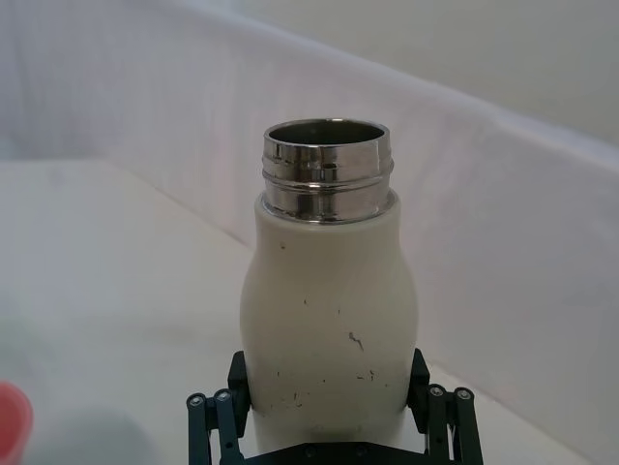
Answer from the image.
* **thermos (x, y):** (x=329, y=301)
* **the spot at pixel (x=358, y=304) z-depth:** 12.0 centimetres
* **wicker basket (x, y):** Not found
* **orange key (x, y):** Not found
